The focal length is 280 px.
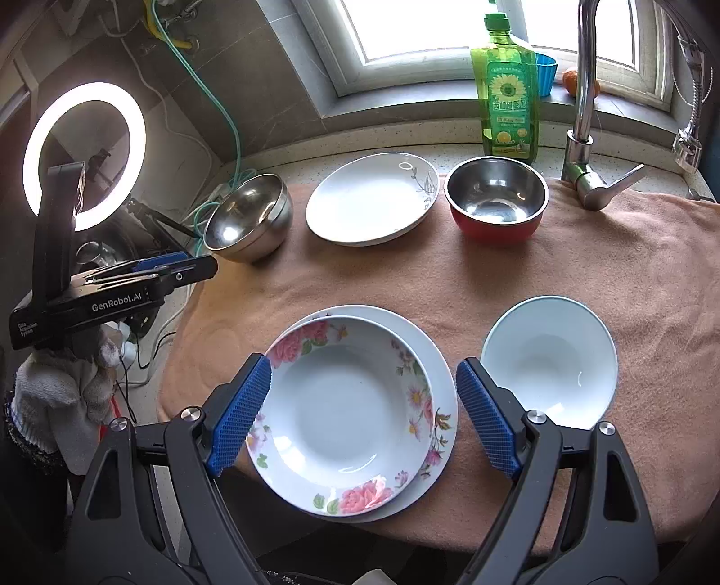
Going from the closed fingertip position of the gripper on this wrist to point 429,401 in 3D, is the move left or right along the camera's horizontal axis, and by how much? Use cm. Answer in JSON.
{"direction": "right", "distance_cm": 4.9}

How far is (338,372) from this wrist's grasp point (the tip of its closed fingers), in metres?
0.135

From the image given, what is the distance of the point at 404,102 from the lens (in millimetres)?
416

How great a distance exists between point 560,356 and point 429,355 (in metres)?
0.114

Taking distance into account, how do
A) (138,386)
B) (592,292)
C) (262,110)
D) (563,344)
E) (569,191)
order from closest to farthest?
(563,344)
(592,292)
(569,191)
(138,386)
(262,110)

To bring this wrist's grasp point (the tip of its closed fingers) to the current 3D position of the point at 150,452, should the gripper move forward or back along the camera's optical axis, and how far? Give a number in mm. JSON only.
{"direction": "back", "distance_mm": 76}

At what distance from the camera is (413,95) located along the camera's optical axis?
42.4cm

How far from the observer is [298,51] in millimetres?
382

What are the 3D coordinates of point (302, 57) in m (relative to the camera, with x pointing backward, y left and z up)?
(-0.397, 0.115, 0.443)

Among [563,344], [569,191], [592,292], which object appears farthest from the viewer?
[569,191]

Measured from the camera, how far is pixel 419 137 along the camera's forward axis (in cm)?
45.4

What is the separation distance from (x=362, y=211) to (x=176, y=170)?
1.724 feet

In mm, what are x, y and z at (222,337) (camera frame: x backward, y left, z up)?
(-345, 191, -73)

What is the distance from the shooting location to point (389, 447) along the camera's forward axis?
0.189m

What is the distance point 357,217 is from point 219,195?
37.4 cm

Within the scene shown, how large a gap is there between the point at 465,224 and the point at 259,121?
1.715ft

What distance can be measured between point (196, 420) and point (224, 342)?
0.996ft

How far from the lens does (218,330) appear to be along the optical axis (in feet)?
1.161

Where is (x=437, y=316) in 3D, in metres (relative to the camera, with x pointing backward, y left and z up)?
(-0.258, -0.073, -0.030)

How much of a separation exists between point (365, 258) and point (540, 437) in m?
0.277

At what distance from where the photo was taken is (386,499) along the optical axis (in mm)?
155

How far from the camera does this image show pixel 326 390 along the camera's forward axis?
0.813ft

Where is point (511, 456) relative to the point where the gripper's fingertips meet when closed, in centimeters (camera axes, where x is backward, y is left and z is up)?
(6.8, -4.3, -1.4)

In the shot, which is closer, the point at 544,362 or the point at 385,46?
the point at 544,362

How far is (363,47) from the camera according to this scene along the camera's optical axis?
43.2cm

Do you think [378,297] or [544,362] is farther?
[378,297]

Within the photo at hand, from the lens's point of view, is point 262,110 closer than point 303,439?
No
